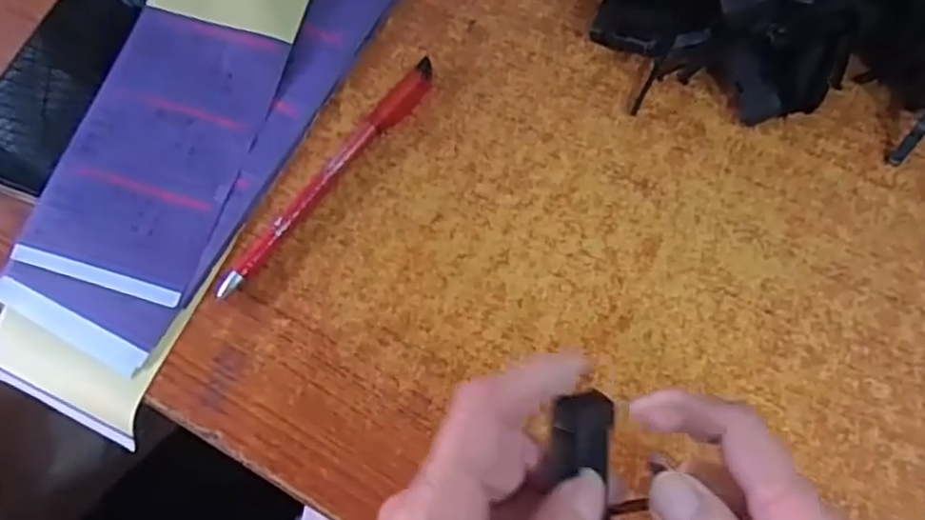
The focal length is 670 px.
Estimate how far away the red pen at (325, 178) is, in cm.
36.9
